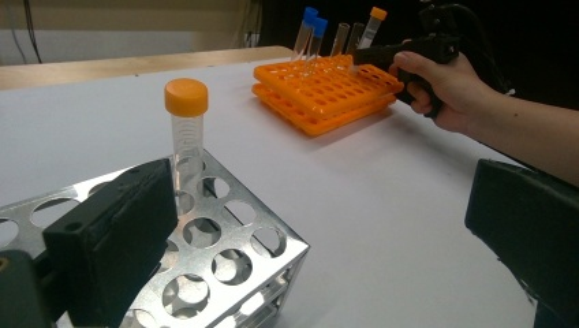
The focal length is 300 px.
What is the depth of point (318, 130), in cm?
36.9
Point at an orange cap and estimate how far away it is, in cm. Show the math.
Pixel: (186, 90)
Edges: (165, 97), (206, 97)
Size in the image = 206 - 165 = 41 px
Actual size ≈ 1.9 cm
Depth = focal length * actual size / size in the image = 300 * 1.9 / 41 = 13.9 cm
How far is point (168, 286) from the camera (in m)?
0.124
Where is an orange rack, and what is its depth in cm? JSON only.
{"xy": [322, 99], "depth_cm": 37.0}
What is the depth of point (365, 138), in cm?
41.7
